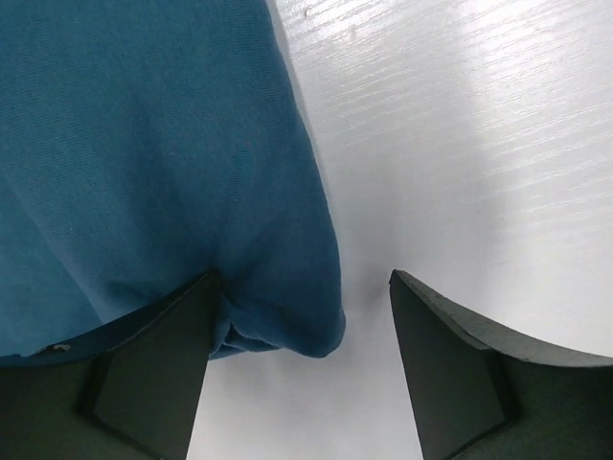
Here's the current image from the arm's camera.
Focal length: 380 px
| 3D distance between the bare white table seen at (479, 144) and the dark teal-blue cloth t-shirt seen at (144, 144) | 11.4 cm |
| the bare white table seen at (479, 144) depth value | 12.8 cm |
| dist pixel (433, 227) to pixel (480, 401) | 7.8 cm |
